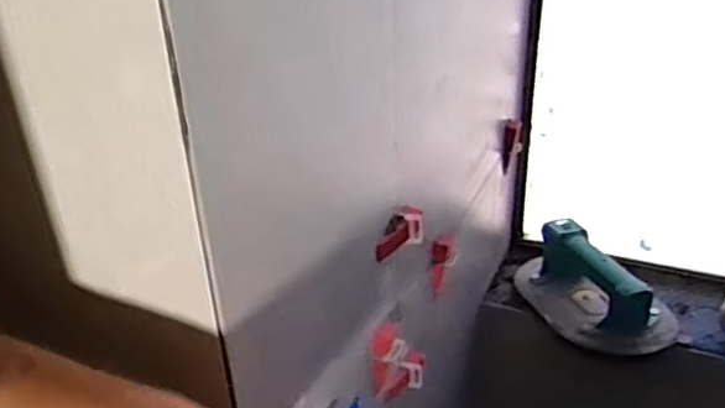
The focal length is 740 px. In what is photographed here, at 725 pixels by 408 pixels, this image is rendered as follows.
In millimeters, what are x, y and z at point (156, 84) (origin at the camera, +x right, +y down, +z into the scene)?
(-93, -54, 337)

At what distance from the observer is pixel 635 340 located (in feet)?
2.973

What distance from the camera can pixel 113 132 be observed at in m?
0.365

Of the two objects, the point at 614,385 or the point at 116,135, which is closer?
the point at 116,135

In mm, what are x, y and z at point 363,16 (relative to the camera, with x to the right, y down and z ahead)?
(0, -133, 534)

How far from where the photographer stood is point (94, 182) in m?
0.386

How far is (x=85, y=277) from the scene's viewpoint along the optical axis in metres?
0.422

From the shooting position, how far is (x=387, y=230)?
2.028ft

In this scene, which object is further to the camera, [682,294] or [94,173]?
[682,294]

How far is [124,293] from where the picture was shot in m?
0.416

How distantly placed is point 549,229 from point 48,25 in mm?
803

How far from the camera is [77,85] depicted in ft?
1.179

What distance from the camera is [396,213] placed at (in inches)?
24.94

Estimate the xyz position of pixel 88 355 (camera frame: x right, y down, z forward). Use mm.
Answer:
(-174, 96, 464)

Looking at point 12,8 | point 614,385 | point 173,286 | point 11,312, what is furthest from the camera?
point 614,385

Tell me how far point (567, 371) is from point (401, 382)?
41.8 centimetres

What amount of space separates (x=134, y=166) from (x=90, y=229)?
5.7cm

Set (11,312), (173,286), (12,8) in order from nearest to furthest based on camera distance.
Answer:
(12,8)
(173,286)
(11,312)

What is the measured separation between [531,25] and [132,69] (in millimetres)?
710

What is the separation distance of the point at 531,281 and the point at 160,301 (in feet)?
2.381

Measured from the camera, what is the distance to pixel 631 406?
1.038m

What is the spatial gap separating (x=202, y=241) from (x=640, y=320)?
0.687m

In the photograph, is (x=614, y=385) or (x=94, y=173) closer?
(x=94, y=173)
